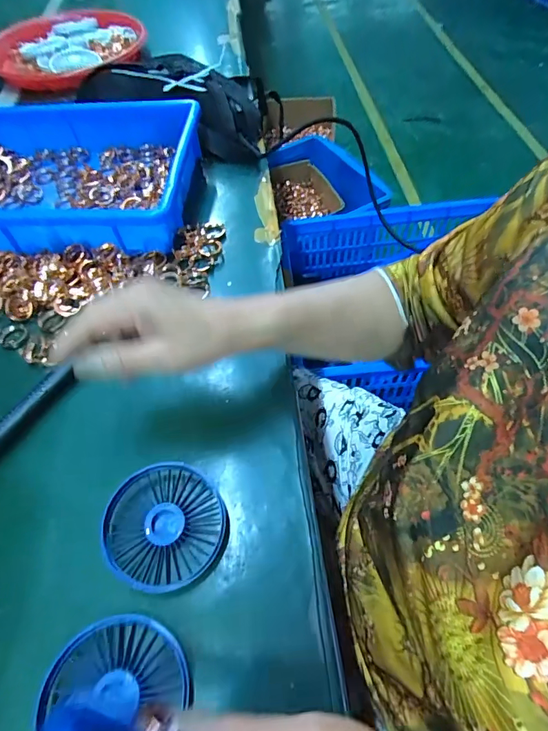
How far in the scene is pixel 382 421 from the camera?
1.787 feet

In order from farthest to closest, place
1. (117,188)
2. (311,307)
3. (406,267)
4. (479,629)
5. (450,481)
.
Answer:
(117,188) → (406,267) → (311,307) → (450,481) → (479,629)

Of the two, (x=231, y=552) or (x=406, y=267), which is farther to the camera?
(x=406, y=267)

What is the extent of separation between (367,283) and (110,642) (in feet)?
1.109

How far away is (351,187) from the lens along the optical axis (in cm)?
132.2

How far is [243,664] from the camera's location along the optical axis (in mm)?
256

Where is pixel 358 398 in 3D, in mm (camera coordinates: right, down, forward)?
(120, 48, 588)

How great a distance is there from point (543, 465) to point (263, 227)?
1.308 feet

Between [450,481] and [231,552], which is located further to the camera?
[231,552]

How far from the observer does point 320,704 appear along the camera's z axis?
0.238 m

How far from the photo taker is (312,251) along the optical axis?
1098mm

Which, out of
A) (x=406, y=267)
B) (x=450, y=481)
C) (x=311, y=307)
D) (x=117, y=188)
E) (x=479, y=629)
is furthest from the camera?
(x=117, y=188)

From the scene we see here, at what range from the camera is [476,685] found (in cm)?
18.9

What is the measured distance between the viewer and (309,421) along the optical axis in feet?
1.936

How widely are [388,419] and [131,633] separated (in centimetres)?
39.0

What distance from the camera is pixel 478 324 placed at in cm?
23.5

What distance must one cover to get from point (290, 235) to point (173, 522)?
0.854m

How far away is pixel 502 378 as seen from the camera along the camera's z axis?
22.0 cm

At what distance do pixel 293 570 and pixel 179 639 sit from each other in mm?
89

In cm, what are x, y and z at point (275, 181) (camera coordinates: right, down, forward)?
(0.3, -57.0, 131.1)

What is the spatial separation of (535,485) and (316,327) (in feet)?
0.625

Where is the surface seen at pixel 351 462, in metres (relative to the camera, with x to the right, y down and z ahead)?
(0.101, 0.129, 0.535)

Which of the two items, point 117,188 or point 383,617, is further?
point 117,188
